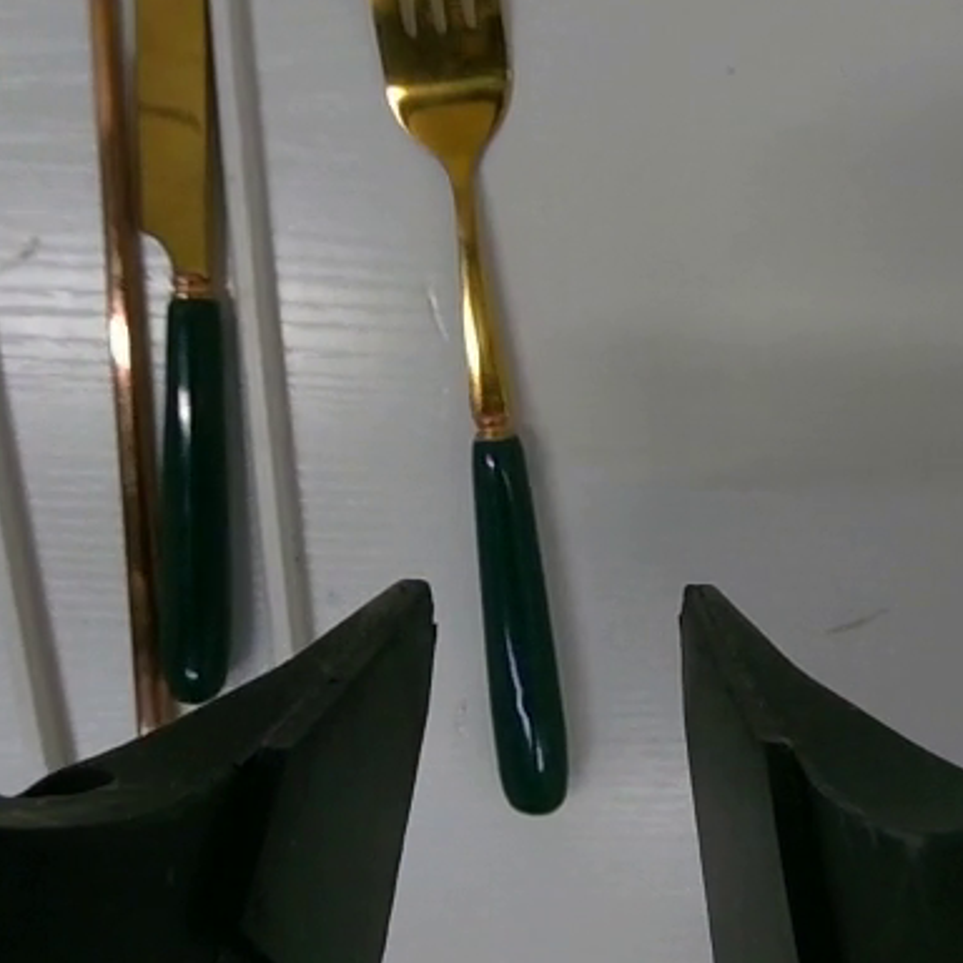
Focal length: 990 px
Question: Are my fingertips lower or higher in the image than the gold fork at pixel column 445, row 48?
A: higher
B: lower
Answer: B

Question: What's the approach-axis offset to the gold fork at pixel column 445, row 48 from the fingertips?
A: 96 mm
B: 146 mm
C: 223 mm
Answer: A

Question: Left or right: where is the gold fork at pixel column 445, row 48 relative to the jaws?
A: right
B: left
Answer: B

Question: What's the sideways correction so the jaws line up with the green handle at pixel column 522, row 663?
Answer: 8 mm to the left

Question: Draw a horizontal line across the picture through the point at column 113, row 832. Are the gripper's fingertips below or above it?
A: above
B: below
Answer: A

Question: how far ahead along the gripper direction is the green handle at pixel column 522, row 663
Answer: 19 mm

